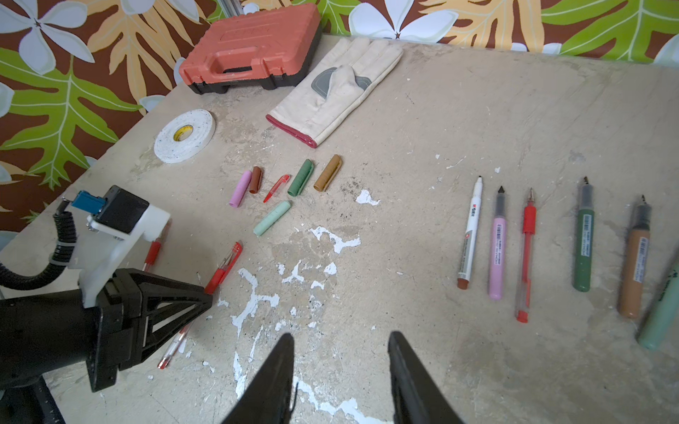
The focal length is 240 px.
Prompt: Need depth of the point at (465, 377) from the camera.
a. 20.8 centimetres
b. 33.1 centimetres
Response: a

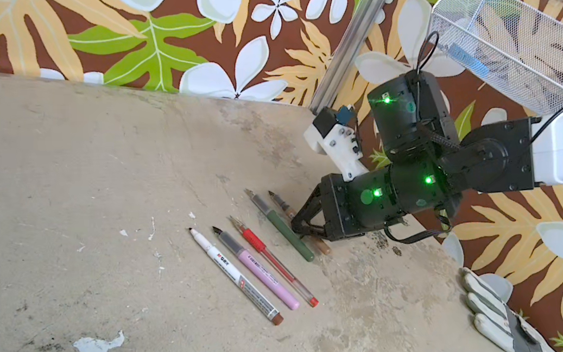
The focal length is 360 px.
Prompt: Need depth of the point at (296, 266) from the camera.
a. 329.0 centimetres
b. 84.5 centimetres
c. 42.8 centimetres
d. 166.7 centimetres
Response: c

